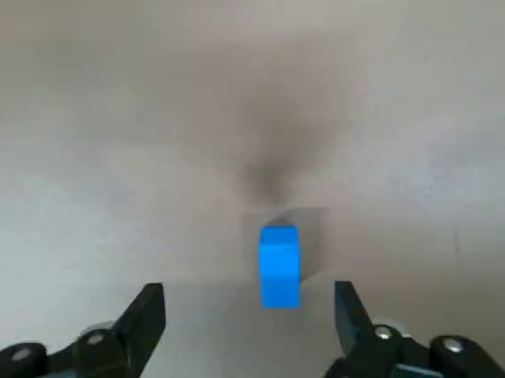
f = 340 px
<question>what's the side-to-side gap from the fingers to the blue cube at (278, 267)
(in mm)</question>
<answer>Right: 12 millimetres.</answer>
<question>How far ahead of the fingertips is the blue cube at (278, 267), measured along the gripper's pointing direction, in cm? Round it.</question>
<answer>1 centimetre.</answer>
